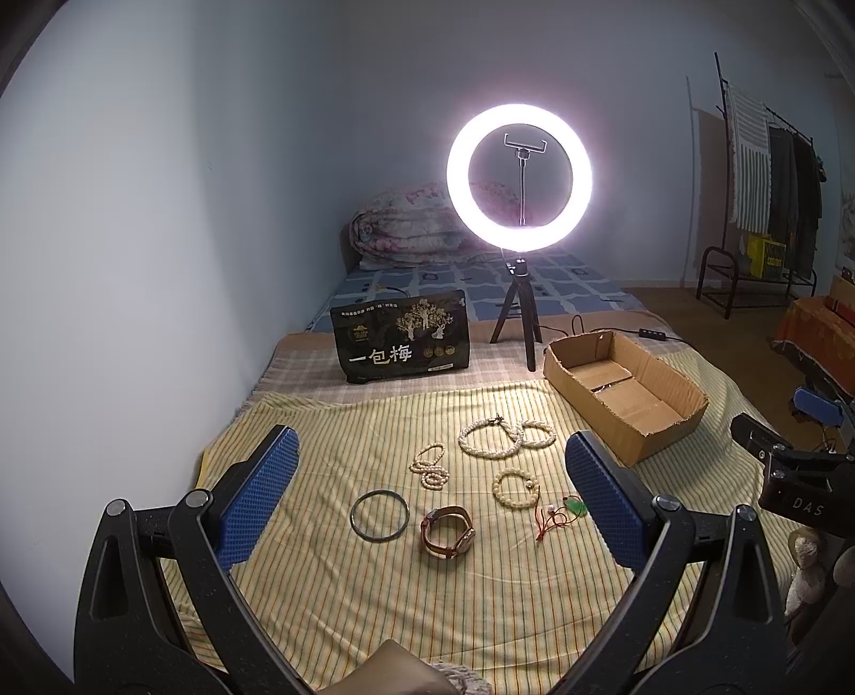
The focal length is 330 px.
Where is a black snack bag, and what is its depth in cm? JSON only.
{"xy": [401, 337], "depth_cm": 58.0}
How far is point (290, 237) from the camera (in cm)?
81.3
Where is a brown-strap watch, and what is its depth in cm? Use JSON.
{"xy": [448, 532], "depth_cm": 32.0}
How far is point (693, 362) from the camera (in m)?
0.524
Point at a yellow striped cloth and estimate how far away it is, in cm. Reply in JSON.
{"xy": [374, 604], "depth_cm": 24.3}
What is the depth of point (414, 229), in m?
1.262
